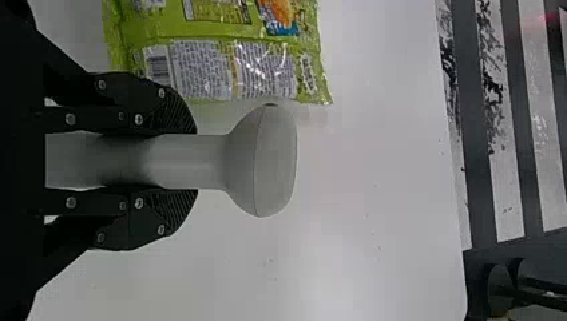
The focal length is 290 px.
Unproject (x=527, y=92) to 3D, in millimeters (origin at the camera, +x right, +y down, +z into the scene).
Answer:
(2054, -569, 2469)

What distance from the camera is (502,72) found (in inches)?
89.59

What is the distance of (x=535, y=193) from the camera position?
2.346 meters

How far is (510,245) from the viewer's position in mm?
2073

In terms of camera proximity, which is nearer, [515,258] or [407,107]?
[407,107]

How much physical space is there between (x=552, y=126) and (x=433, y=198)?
10.192 feet

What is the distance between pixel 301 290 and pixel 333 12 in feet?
1.258

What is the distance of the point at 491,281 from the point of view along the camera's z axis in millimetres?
1846

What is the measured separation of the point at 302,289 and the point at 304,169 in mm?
146

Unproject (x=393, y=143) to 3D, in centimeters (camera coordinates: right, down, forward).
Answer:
(16.6, -2.4, 45.5)

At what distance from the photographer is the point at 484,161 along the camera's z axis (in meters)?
2.008

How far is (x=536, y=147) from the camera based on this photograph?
245.1 centimetres

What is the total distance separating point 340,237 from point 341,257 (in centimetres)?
2.6

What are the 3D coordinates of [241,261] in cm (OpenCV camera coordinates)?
(-5.1, 11.2, 31.7)

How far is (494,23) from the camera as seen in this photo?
90.23 inches

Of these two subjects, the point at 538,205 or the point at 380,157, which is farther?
the point at 538,205

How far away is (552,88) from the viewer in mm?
2746

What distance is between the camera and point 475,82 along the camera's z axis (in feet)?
6.739

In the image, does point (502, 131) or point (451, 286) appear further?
point (502, 131)

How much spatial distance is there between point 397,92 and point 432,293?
0.330m

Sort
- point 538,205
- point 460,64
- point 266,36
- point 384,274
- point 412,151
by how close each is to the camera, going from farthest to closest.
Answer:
point 538,205 > point 460,64 > point 412,151 > point 384,274 > point 266,36

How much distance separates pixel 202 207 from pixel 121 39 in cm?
17.4

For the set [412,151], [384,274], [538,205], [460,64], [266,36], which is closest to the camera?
[266,36]
